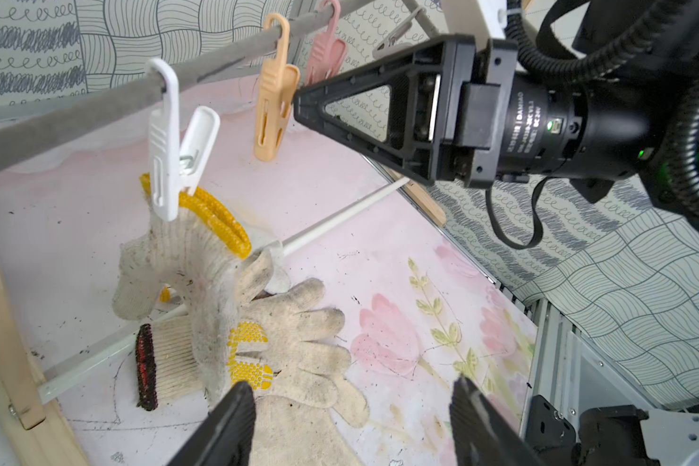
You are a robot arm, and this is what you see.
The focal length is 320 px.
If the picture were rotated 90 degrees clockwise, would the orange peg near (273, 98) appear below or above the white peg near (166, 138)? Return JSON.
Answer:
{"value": "below"}
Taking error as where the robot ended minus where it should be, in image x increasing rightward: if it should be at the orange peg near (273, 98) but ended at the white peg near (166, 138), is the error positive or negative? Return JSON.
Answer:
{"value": "negative"}
